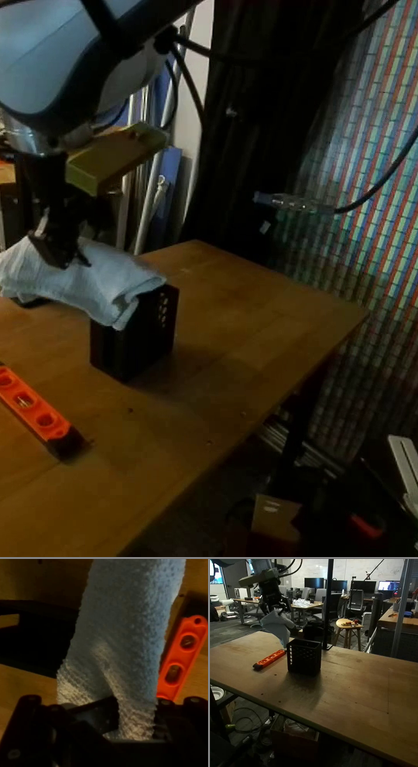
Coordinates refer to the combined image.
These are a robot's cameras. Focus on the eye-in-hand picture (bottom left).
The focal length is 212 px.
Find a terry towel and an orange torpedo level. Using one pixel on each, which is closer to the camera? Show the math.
Terry towel: pixel (121, 639), depth ≈ 13.0 cm
Orange torpedo level: pixel (183, 656), depth ≈ 33.6 cm
Comparison: 13.0 < 33.6
Answer: terry towel
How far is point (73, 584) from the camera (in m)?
0.362
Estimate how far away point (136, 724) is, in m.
0.125
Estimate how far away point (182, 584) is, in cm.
31.8
